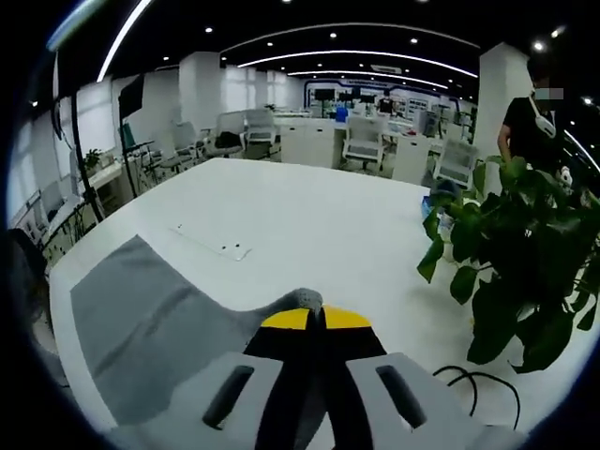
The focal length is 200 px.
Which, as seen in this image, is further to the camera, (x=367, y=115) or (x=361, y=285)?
(x=367, y=115)

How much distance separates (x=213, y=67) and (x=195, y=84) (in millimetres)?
745

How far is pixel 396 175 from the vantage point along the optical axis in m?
2.363

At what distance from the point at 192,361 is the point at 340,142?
288.8 centimetres

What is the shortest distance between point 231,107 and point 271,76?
2.133 metres

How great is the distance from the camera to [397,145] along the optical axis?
7.149 feet

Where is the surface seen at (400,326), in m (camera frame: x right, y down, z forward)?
(0.149, 0.175, 0.270)

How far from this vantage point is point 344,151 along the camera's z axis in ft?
8.028

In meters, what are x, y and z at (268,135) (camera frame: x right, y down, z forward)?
(-0.621, -1.267, 2.732)

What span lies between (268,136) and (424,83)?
18.563 feet

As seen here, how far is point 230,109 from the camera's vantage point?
465.7 cm

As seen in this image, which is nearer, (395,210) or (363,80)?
(395,210)

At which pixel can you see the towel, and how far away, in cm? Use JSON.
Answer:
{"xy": [160, 328], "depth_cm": 23.8}

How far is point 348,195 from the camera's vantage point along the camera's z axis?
0.662 meters

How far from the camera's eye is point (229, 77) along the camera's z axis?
4260mm

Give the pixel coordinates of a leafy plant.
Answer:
(525, 253)

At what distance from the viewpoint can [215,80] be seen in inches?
139.63

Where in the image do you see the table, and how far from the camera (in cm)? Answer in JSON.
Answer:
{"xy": [300, 206], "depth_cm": 59.3}

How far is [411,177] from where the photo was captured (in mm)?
2282

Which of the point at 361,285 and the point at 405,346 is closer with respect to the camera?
the point at 405,346
